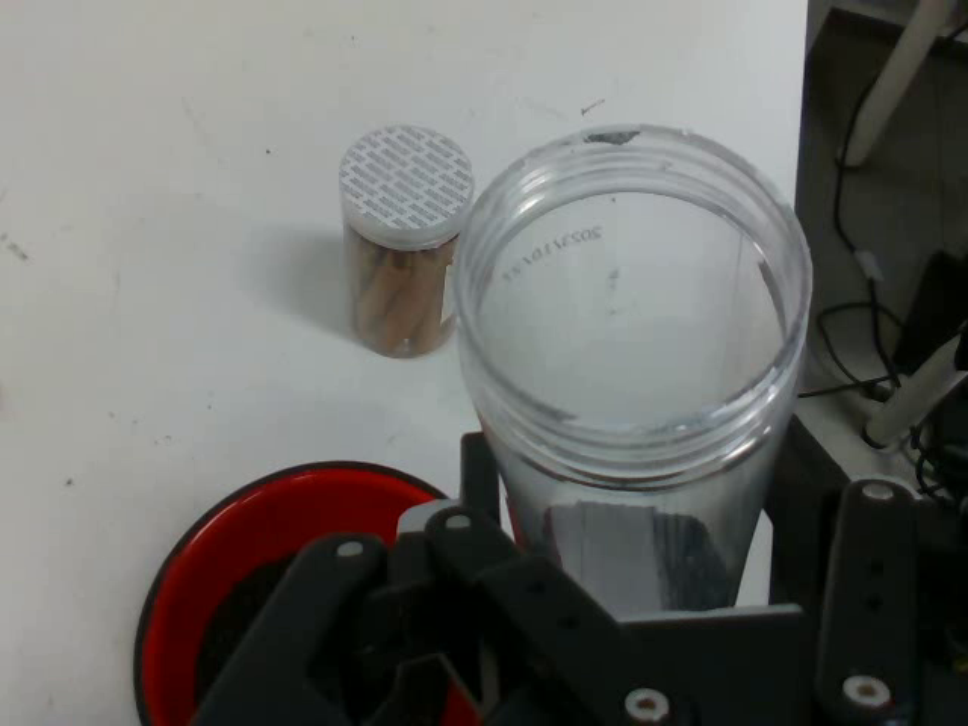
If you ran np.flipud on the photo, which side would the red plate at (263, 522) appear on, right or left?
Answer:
left
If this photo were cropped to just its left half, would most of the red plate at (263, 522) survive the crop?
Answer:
yes
